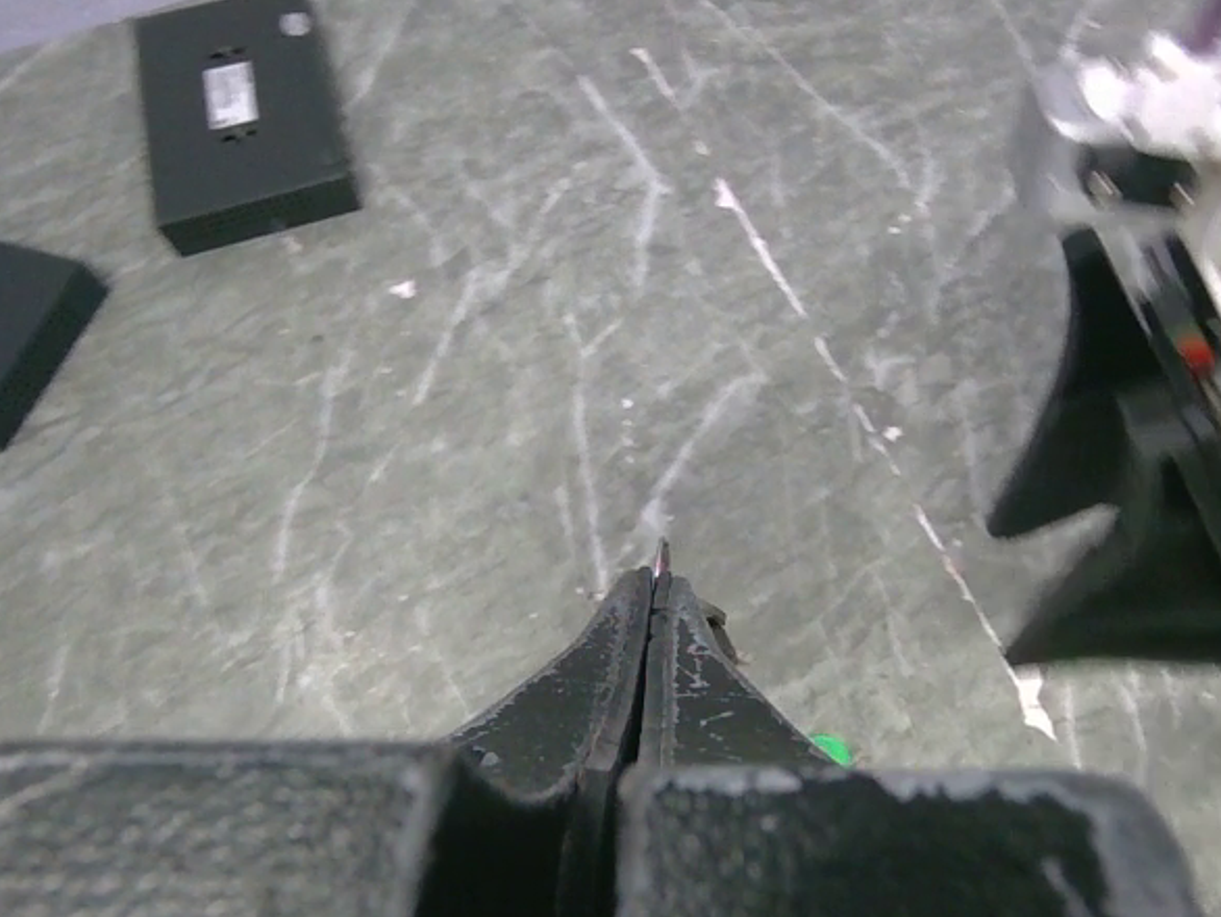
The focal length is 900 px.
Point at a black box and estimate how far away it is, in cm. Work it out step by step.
Pixel: (246, 146)
Edge pixels: (148, 139), (335, 97)
Size in the image = √((335 - 148)² + (139 - 97)²) = 192 px
Actual size ≈ 10.0 cm
Depth = focal length · actual size / size in the image = 900 · 10.0 / 192 = 46.9 cm
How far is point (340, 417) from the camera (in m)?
0.43
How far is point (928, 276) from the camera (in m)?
0.47
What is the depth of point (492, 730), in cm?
8.4
